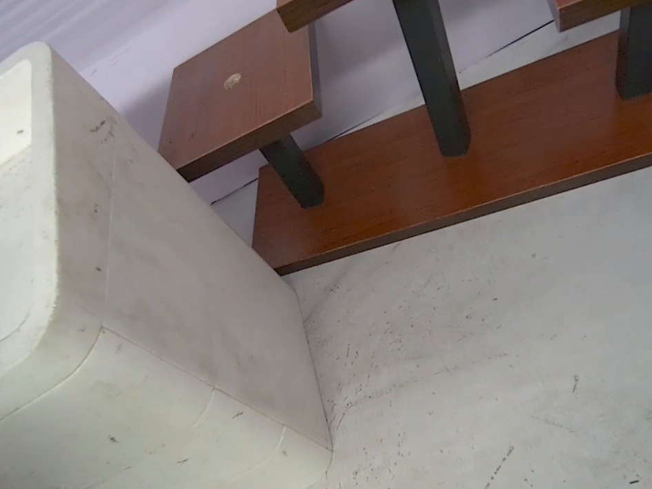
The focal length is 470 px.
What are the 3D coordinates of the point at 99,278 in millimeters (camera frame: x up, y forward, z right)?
(-16, 227, -106)

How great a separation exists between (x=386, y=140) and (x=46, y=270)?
1.237 feet

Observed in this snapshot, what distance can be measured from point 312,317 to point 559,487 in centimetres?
25.2

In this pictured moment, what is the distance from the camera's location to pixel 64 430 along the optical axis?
0.229 metres

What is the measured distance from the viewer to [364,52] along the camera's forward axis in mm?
513

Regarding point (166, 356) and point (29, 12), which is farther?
point (29, 12)

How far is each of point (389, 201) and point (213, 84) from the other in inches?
7.45

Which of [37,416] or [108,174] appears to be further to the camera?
[108,174]

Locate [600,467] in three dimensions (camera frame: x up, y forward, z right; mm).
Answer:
(-136, 284, 180)

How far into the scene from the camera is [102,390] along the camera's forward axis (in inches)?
8.82

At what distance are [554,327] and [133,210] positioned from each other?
0.304m

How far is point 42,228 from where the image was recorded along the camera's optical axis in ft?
0.725

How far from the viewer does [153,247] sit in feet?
0.919

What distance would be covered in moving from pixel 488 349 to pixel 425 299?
0.071 m

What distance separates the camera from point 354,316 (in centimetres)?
43.5

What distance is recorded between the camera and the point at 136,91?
511 mm

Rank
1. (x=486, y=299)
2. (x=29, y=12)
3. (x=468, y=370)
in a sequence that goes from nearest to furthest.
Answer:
(x=468, y=370) → (x=486, y=299) → (x=29, y=12)

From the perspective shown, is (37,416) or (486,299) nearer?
(37,416)

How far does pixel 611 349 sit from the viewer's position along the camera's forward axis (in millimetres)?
318

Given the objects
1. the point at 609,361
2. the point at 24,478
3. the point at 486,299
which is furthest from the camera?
the point at 486,299

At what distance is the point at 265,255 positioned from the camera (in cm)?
50.8

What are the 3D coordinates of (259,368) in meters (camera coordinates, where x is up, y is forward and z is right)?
(-0.082, 0.326, -0.046)

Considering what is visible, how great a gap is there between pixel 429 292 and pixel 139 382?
0.258 meters
